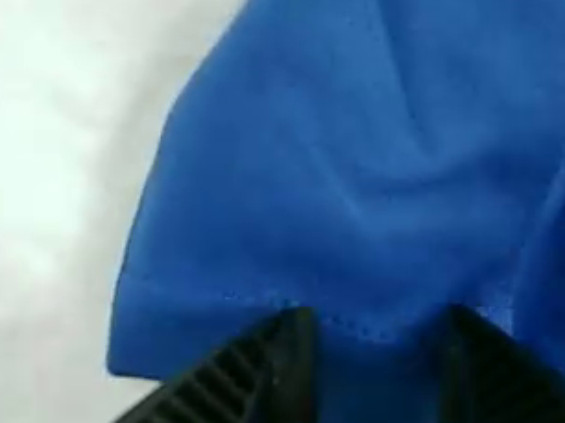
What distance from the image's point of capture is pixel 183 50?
0.144m

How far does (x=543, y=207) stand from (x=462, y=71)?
0.097 ft

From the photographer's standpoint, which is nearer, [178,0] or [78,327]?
[178,0]

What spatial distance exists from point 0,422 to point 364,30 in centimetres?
11.2

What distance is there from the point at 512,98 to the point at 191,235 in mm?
59

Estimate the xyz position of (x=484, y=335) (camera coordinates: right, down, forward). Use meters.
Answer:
(0.030, 0.019, 0.123)

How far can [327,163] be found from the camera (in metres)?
0.140

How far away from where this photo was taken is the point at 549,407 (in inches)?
4.07

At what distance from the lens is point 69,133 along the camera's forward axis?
0.153m

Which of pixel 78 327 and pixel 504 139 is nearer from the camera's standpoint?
pixel 504 139

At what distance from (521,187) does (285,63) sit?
0.046 meters

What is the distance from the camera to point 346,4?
13.3 centimetres

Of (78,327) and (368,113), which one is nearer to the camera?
(368,113)

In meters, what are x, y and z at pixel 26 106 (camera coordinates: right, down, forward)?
(-0.045, -0.018, 0.152)

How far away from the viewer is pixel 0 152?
0.156 metres

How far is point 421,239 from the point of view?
0.470 ft

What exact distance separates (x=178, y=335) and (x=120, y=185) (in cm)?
2.9

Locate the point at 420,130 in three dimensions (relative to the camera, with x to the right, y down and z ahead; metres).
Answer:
(0.023, -0.014, 0.138)

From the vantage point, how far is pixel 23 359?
0.173 m

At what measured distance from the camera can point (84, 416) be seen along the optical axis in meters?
0.176

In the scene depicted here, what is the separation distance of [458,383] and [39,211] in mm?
86
